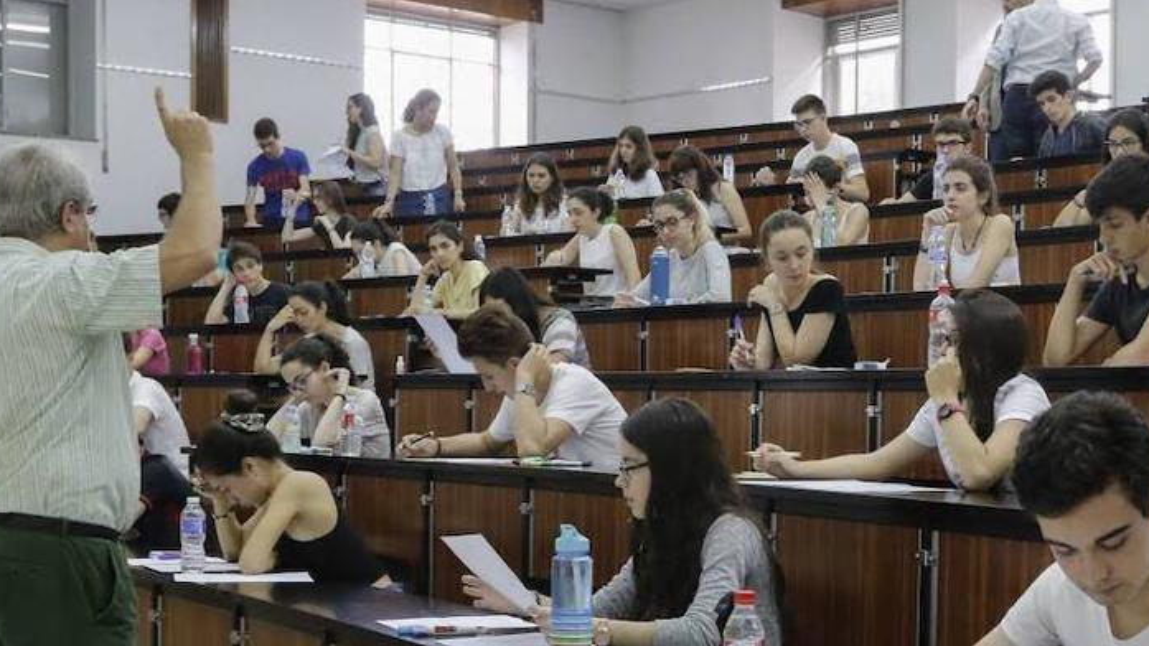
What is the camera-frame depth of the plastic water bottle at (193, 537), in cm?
454.7
